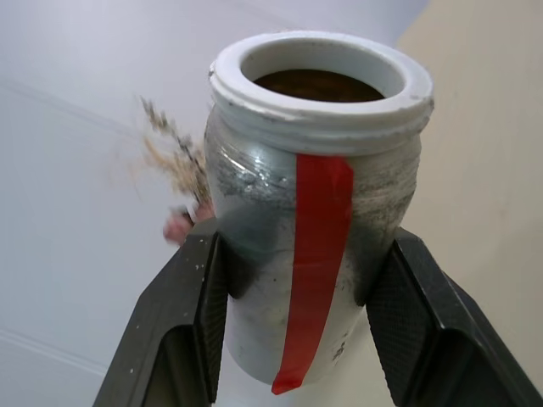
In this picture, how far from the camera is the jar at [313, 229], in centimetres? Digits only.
6.2

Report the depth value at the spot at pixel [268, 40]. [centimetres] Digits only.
6.8

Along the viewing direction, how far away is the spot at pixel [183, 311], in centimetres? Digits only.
6.1

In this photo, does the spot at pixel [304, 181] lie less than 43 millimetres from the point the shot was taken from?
No.

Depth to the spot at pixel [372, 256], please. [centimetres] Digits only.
7.1

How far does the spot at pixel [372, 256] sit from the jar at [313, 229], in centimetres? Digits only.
1.7

